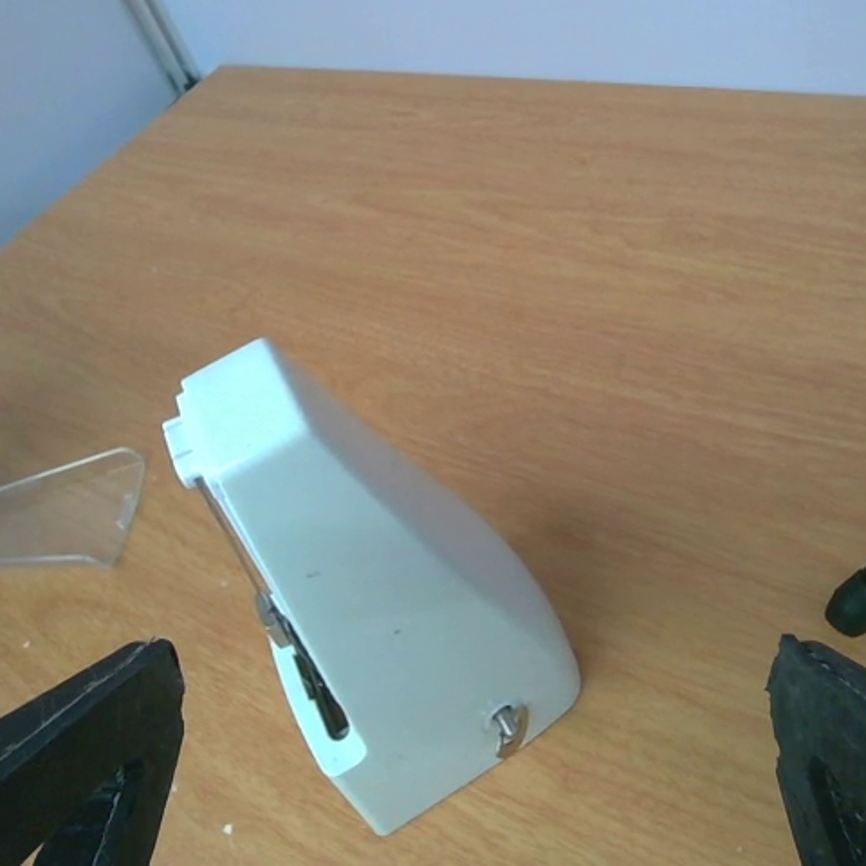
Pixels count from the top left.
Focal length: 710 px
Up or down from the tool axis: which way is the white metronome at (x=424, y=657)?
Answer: down
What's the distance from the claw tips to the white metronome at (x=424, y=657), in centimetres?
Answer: 13.3 centimeters
